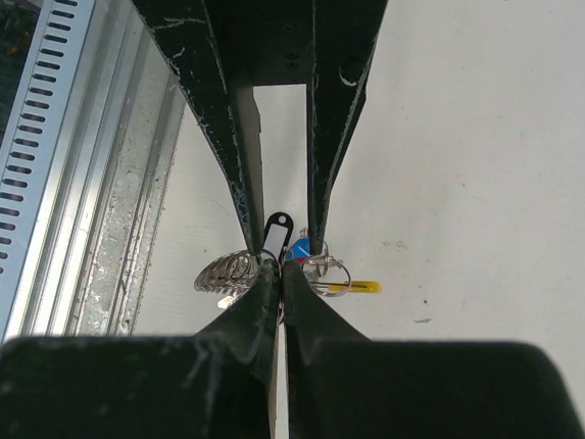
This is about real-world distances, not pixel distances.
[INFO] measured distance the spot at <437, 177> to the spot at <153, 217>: 0.246m
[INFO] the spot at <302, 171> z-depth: 0.336m
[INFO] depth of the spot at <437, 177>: 0.356m
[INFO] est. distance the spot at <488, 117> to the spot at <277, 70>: 0.281m
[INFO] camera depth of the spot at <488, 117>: 0.371m
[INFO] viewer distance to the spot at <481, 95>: 0.373m
